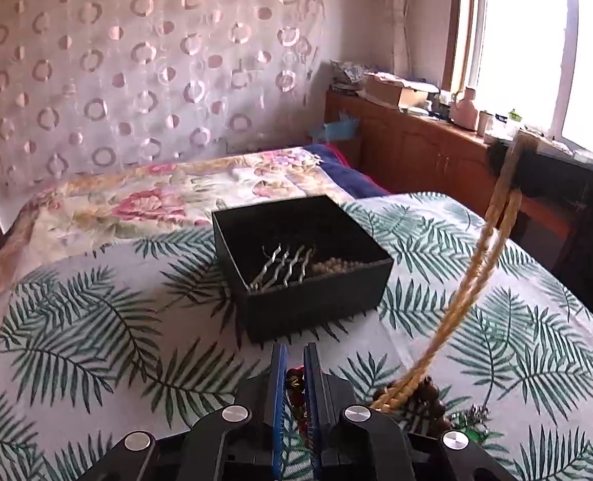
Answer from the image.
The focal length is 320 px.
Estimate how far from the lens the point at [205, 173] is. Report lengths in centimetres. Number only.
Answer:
128.1
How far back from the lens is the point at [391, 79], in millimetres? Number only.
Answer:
1670
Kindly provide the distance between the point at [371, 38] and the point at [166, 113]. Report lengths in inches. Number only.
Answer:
62.5
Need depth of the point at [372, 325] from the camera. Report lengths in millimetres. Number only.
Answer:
268
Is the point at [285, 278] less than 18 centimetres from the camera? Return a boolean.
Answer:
False
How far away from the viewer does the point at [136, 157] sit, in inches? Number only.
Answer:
71.8
